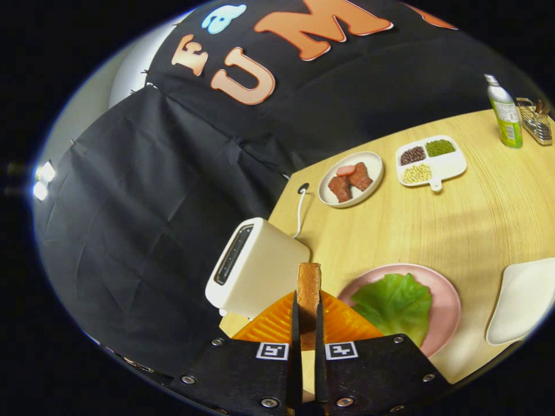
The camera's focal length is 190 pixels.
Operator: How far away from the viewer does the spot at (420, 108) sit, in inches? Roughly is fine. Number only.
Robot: 16
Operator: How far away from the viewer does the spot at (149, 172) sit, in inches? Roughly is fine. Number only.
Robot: 32
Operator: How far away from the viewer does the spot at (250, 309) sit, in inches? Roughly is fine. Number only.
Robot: 12
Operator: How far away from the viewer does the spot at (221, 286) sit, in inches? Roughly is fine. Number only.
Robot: 11
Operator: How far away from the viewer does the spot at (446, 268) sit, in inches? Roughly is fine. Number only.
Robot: 7
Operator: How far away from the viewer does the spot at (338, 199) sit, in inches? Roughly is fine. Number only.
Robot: 18
